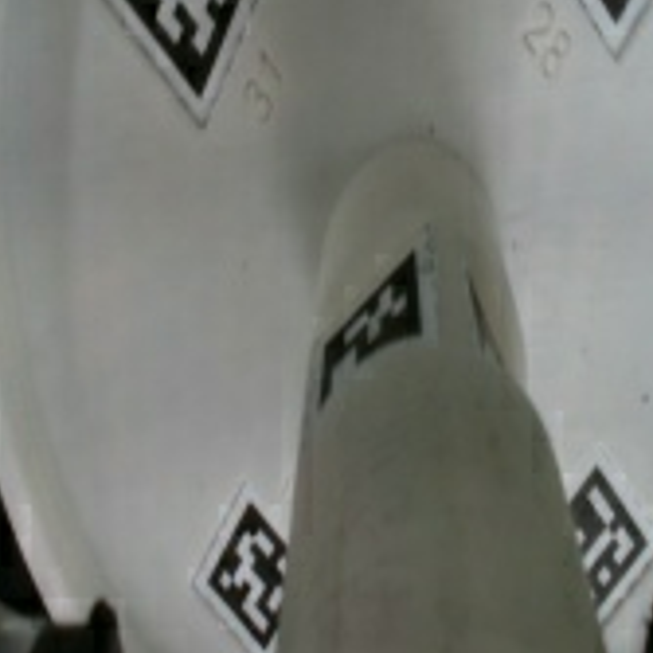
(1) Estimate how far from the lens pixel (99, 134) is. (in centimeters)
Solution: Close to 14.3 cm.
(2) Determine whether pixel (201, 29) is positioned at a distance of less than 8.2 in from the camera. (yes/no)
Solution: yes
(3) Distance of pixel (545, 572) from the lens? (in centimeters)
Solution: Somewhere near 6.6 cm.
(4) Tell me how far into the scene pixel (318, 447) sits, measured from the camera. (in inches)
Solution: I'd estimate 3.5 in.
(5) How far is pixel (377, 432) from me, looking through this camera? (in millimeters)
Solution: The depth is 79 mm.
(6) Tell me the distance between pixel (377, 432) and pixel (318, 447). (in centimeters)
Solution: It comes to 1.2 cm.
